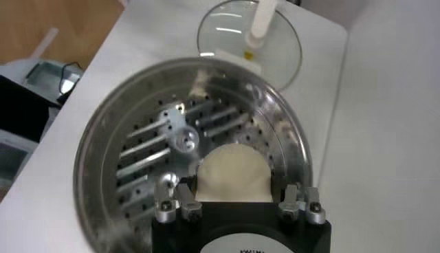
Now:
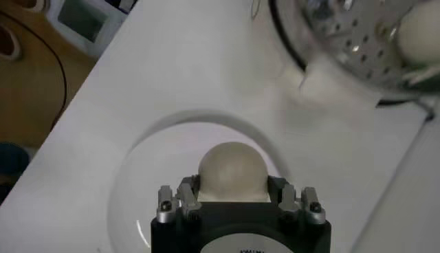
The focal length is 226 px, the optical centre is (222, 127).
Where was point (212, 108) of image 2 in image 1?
out of view
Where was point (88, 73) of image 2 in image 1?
hidden
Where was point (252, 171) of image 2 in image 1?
moved
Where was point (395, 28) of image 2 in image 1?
hidden
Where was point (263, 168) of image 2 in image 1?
moved
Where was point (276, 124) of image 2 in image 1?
out of view
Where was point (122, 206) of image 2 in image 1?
out of view
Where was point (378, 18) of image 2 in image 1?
hidden
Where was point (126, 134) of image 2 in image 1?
out of view
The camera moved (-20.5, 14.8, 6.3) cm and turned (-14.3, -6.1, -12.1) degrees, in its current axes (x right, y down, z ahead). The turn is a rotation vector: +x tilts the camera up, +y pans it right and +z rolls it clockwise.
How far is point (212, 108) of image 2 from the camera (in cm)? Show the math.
In image 1: out of view, so can't triangulate
Estimated depth ≈ 41.9 cm
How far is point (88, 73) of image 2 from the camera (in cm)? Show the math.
In image 1: hidden, so can't triangulate
Estimated depth ≈ 106.7 cm
